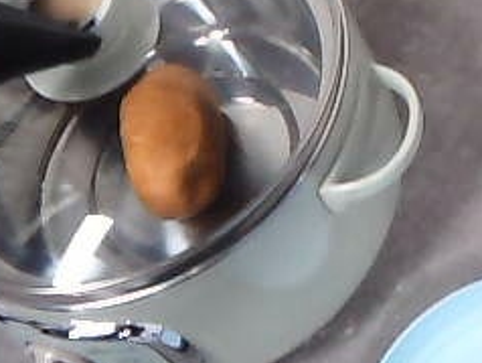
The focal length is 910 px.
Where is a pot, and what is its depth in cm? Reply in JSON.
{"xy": [122, 299], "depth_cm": 39.9}
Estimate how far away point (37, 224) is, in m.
0.530
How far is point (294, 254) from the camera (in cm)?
43.0
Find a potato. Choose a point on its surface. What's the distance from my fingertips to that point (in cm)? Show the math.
Where the fingertips would meet: at (310, 244), depth: about 13.4 cm
Potato: at (171, 120), depth: about 48.1 cm
Forward = object depth - fingertip depth = 48.1 - 13.4 = 34.7 cm
Right of the fingertips: about -7.4 cm
Down from the fingertips: about 0.2 cm
Distance = sqrt(forward^2 + right^2 + down^2) = sqrt(34.7^2 + (-7.4)^2 + 0.2^2) = 35.5 cm
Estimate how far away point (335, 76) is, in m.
0.435
